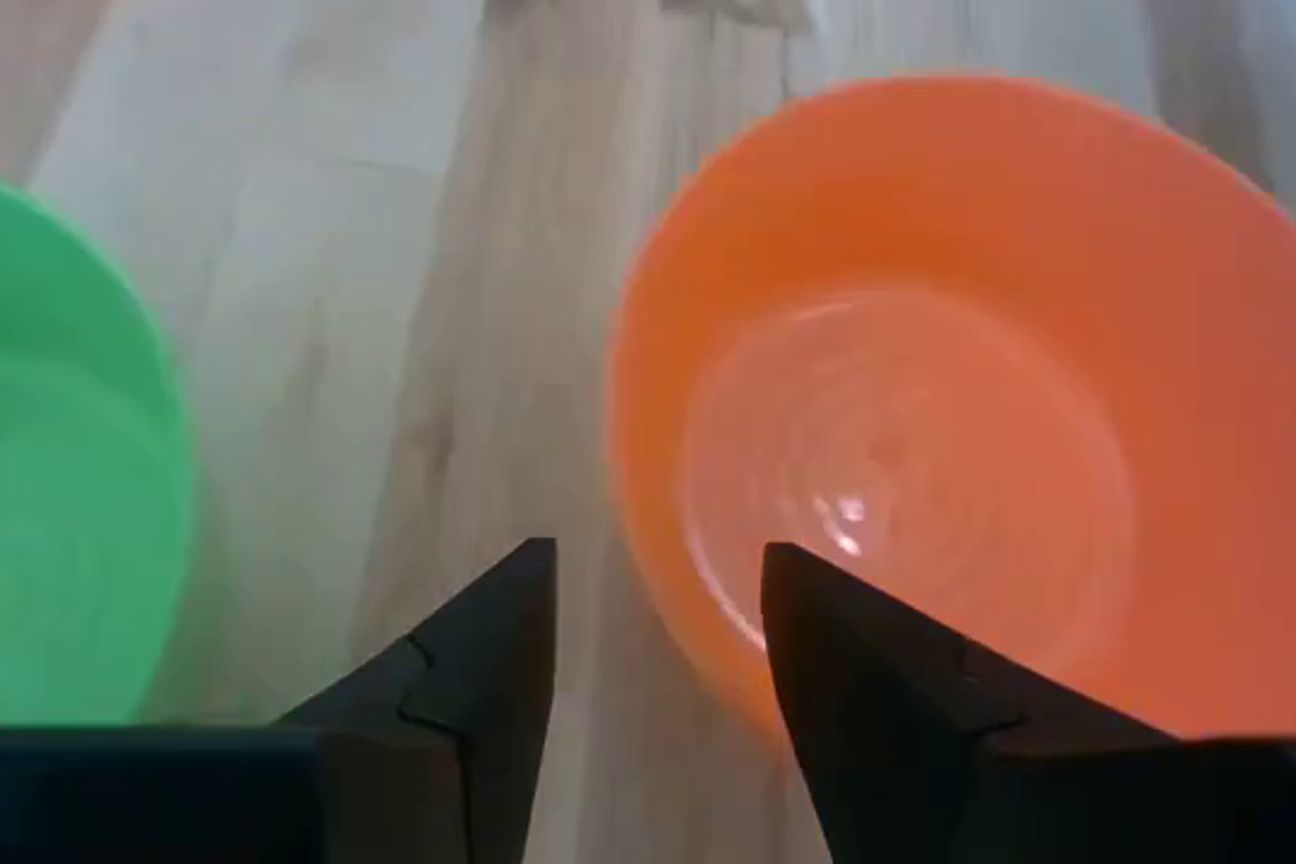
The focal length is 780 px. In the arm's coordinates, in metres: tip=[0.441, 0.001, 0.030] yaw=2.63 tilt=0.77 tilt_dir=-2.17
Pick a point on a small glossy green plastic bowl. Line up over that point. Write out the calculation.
Small glossy green plastic bowl: pixel (3, 476)
Going straight down, the gripper lands at: (631, 618)
Error right in the image ≈ -0.119 m
Error up in the image ≈ 0.024 m
Image right, in the arm's axes = (cos(yaw), sin(yaw)) = (cos(2.63), sin(2.63)) = (-0.872, 0.490)
Image up, in the arm's axes = (-sin(yaw), cos(yaw)) = (-0.490, -0.872)
Move = error right × image right + error up × image up = -0.119 × (-0.872, 0.490) + 0.024 × (-0.490, -0.872) = (0.092, -0.079) m
Goal = tip + move = (0.441, 0.001) + (0.092, -0.079) = (0.533, -0.078) m
Distance to move = √(0.092² + (-0.079)²) = 0.121 m
Lined up to begin with (within 0.02 m)? 0.121 ≥ 0.02, so no
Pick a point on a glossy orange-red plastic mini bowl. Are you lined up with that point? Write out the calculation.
Glossy orange-red plastic mini bowl: pixel (980, 361)
Going straight down, the gripper lands at: (631, 618)
Error right in the image ≈ 0.076 m
Error up in the image ≈ 0.055 m
Image right, in the arm's axes = (cos(yaw), sin(yaw)) = (cos(2.63), sin(2.63)) = (-0.872, 0.490)
Image up, in the arm's axes = (-sin(yaw), cos(yaw)) = (-0.490, -0.872)
Move = error right × image right + error up × image up = 0.076 × (-0.872, 0.490) + 0.055 × (-0.490, -0.872) = (-0.093, -0.011) m
Goal = tip + move = (0.441, 0.001) + (-0.093, -0.011) = (0.348, -0.010) m
Distance to move = √((-0.093)² + (-0.011)²) = 0.094 m
Lined up (within 0.02 m)? 0.094 ≥ 0.02, so no
